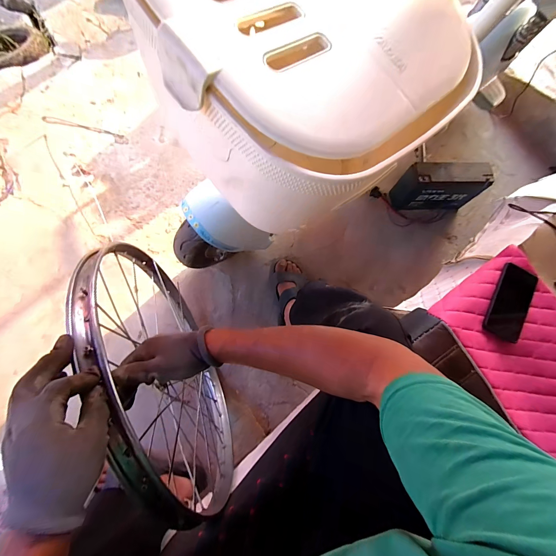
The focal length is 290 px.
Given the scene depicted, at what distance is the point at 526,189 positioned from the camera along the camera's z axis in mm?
826

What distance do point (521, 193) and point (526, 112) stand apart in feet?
1.89

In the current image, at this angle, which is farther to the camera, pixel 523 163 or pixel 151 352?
pixel 523 163

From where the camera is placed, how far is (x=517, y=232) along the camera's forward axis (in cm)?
68.8

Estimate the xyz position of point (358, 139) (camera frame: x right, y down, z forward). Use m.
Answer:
(0.070, -0.119, 0.247)

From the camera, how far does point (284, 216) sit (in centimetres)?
32.6

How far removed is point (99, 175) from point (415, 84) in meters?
1.03

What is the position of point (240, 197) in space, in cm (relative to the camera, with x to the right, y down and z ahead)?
(-4.3, -9.3, 33.0)

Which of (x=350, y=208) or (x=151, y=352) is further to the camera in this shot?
(x=350, y=208)

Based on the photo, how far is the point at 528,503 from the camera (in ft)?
0.52

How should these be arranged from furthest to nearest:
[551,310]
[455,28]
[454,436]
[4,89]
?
[4,89] > [551,310] > [455,28] > [454,436]

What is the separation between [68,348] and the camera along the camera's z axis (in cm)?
32.6

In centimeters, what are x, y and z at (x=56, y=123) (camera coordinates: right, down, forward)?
(-79.1, -55.0, 102.3)

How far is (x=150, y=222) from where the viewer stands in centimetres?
93.8

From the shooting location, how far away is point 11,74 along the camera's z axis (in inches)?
41.89

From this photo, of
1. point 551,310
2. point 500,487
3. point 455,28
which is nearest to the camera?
point 500,487

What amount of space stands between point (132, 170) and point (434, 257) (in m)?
1.07

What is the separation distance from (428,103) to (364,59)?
0.239 ft

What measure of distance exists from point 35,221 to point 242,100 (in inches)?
38.71

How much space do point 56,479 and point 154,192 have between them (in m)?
0.88

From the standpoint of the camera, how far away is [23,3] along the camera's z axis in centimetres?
142.7

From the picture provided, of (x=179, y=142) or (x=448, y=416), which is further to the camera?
(x=179, y=142)

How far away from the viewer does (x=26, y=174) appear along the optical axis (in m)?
0.95
